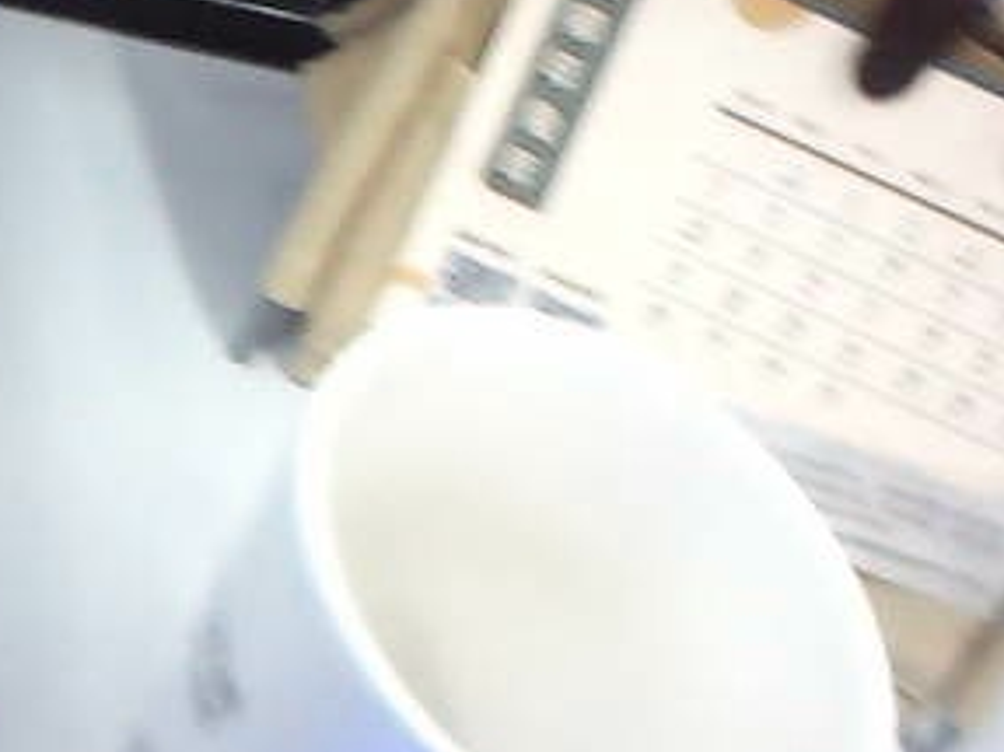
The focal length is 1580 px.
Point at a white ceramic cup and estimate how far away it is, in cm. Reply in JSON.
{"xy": [533, 617], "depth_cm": 25.3}
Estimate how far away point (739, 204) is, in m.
0.36
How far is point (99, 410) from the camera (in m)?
0.34
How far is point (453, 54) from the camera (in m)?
0.36
